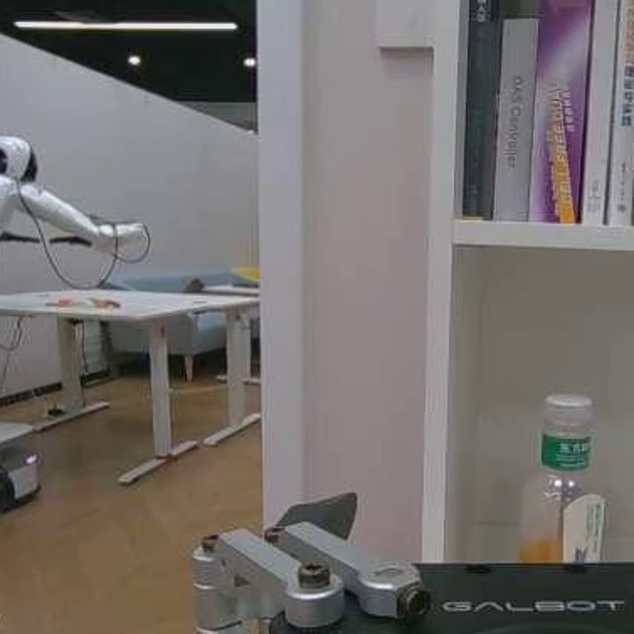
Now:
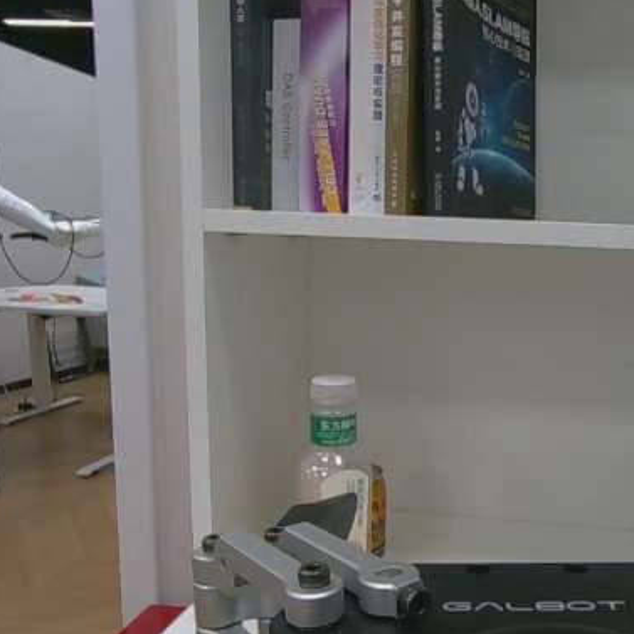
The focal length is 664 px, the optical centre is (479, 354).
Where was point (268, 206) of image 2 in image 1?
[492, 216]
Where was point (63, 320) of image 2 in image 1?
[90, 324]
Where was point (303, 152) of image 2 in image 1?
[536, 159]
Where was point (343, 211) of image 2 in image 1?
[577, 221]
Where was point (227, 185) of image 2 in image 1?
[458, 195]
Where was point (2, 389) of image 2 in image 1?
[30, 394]
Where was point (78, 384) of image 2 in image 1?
[102, 388]
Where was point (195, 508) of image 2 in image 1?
[427, 532]
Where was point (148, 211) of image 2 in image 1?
[308, 218]
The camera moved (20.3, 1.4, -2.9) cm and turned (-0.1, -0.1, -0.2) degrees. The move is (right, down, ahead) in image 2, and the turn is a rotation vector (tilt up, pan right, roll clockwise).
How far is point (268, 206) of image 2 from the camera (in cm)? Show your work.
In image 1: (492, 216)
Lens distortion: small
With the camera's turn undone = (492, 216) rotated by (0.1, 0.1, 0.2) degrees = (494, 215)
Shift in x = 494 − 268 = 226 px
Pixels from centre = 494 − 479 = 15 px
Depth = (focal length × move right − pixels from centre × move ahead) / shift = (664 × 20.3 − 15 × (-2.9)) / 226 = (13479.2 − (-43.5)) / 226 = 13522.7 / 226 = 59.8 cm
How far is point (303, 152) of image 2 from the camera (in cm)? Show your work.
In image 1: (536, 159)
Lens distortion: small
With the camera's turn undone = (536, 159) rotated by (0.1, 0.1, 0.2) degrees = (538, 158)
Shift in x = 538 − 303 = 235 px
Pixels from centre = 538 − 479 = 59 px
Depth = (focal length × move right − pixels from centre × move ahead) / shift = (664 × 20.3 − 59 × (-2.9)) / 235 = (13479.2 − (-171.1)) / 235 = 13650.3 / 235 = 58.1 cm
